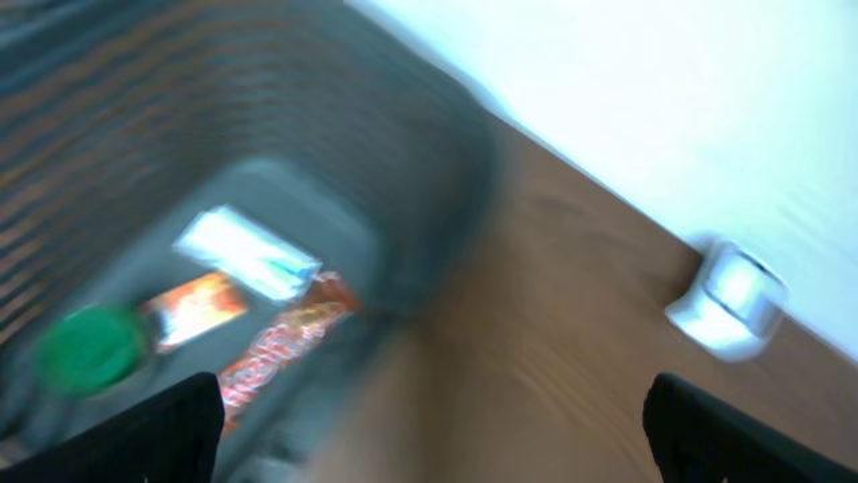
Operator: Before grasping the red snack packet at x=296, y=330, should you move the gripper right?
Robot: no
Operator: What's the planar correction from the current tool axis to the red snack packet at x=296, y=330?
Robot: 14.3 centimeters to the left, 21.5 centimeters down
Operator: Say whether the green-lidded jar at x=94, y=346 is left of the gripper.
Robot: yes
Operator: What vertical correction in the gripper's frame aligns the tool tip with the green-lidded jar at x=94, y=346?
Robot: 15.2 centimeters down
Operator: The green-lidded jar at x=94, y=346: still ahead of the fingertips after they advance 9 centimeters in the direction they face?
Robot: yes
